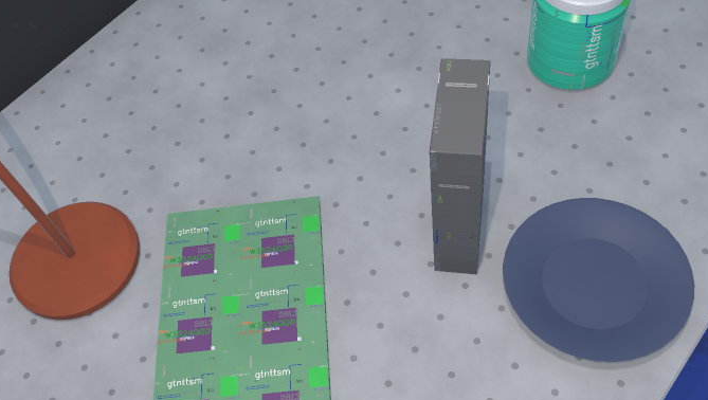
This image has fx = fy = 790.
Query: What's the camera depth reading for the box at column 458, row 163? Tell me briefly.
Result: Looks like 22.2 in.
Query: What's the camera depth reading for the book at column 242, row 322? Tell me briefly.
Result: Looks like 27.0 in.
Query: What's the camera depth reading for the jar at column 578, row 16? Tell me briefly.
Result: Looks like 28.2 in.
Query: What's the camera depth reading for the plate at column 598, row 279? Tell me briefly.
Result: Looks like 26.7 in.
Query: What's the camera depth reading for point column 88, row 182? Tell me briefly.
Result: Looks like 31.5 in.
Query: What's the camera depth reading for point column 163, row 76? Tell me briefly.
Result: Looks like 34.3 in.
